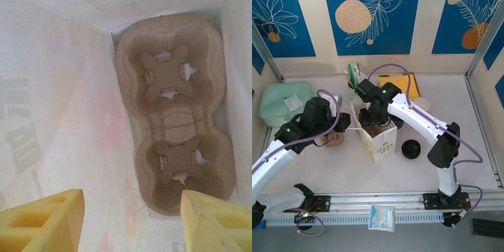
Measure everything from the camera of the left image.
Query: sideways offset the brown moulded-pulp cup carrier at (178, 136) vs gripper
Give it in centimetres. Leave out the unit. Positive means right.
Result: +4.9
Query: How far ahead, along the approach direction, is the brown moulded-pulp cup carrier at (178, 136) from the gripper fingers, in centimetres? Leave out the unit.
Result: 12.3
